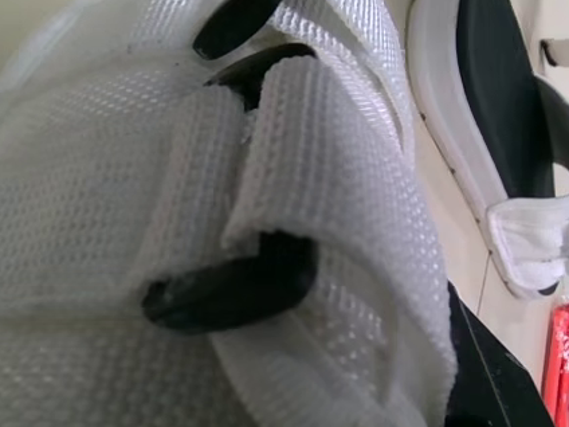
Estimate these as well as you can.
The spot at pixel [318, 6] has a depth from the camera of 7.3cm.
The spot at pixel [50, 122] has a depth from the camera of 7.2cm.
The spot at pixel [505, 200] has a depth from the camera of 27.0cm.
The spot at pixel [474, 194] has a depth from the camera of 27.0cm.
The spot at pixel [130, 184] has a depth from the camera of 6.2cm.
